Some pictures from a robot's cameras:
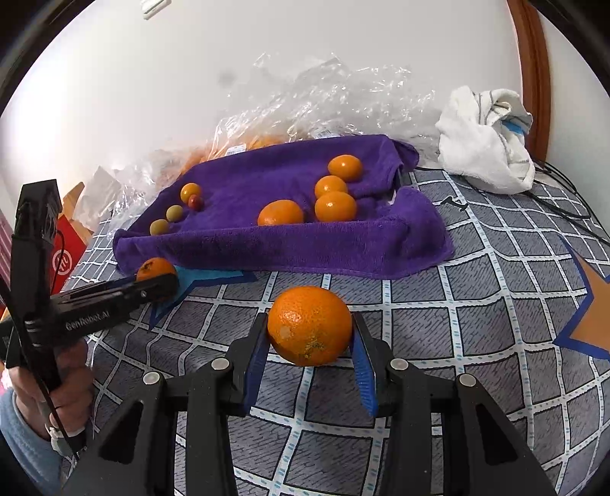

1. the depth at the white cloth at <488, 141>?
Approx. 16.7 cm
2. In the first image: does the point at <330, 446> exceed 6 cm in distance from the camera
Yep
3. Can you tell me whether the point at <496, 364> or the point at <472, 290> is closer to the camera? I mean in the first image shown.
The point at <496, 364>
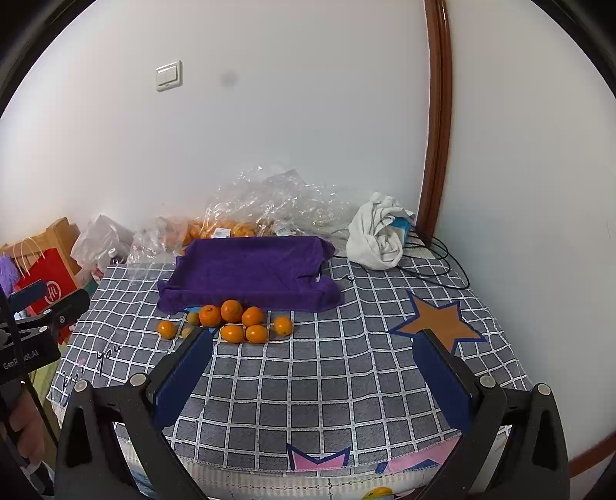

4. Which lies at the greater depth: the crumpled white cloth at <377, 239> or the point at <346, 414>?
The crumpled white cloth at <377, 239>
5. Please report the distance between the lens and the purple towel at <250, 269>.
Approx. 53.0 cm
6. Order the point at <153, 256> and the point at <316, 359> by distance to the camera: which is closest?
The point at <316, 359>
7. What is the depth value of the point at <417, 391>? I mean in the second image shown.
Approx. 28.2 cm
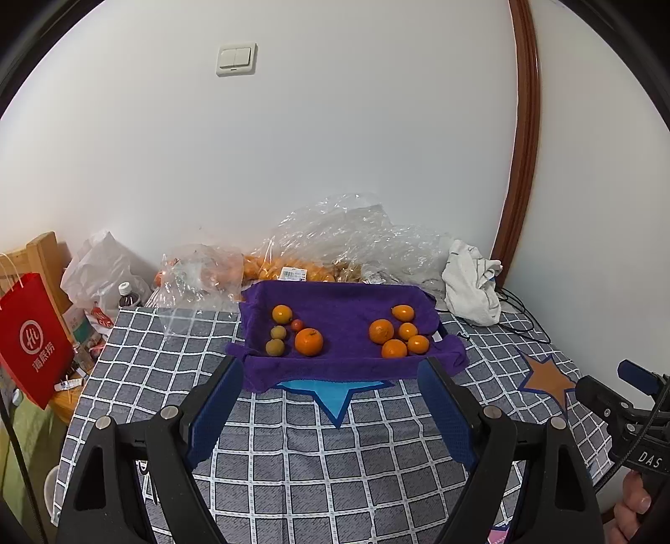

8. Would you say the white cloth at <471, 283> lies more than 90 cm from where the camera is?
Nope
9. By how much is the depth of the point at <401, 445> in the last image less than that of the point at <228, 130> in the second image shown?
30.1 cm
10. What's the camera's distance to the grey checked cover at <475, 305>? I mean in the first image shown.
Approx. 12.1 cm
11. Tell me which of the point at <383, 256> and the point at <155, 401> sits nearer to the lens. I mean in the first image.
The point at <155, 401>
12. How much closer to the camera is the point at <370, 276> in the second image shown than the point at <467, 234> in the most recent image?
16.3 cm
